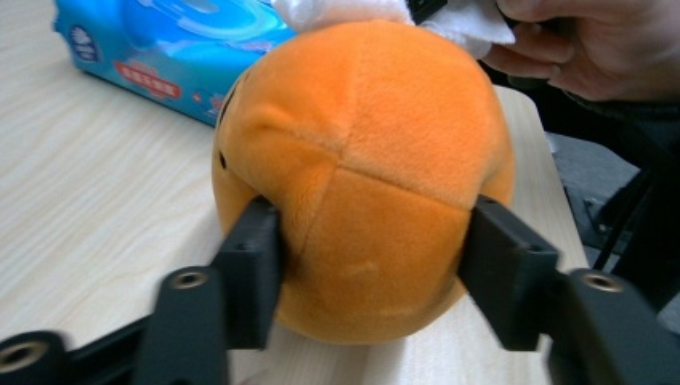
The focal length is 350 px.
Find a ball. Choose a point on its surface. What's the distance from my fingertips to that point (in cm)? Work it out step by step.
Where the fingertips would meet: pixel (369, 215), depth ~ 11.4 cm
Ball: pixel (361, 175), depth ~ 7.8 cm
Forward = object depth - fingertip depth = 7.8 - 11.4 = -3.6 cm
Right of the fingertips ~ -0.5 cm
Down from the fingertips ~ -1.1 cm
Straight-line distance = sqrt(forward**2 + right**2 + down**2) = sqrt((-3.6)**2 + (-0.5)**2 + (-1.1)**2) = 3.8 cm
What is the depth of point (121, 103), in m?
0.268
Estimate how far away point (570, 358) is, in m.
0.065
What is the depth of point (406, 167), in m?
0.079
